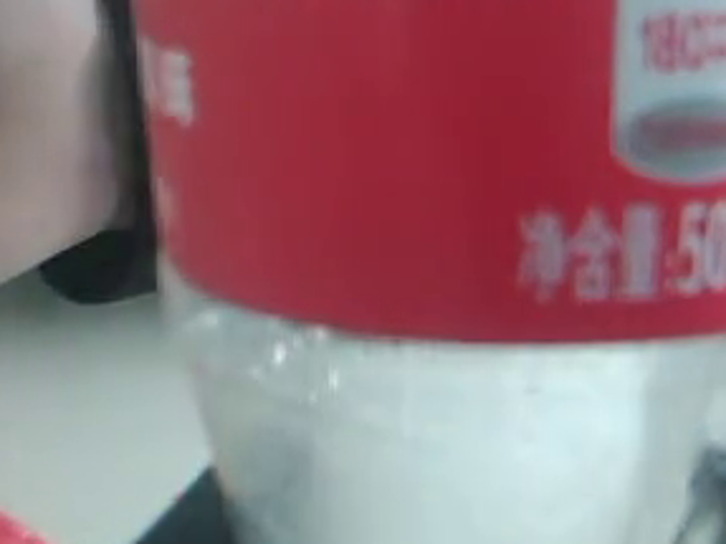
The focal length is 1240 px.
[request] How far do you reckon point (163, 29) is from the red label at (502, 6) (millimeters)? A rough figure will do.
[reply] 22
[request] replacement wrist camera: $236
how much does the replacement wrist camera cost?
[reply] the replacement wrist camera costs $236.
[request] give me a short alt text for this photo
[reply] blurry close-up of a red-labelled bottle
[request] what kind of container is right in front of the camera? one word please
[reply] bottle
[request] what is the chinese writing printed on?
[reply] the chinese writing is on the red label.
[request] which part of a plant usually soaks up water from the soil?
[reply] the roots
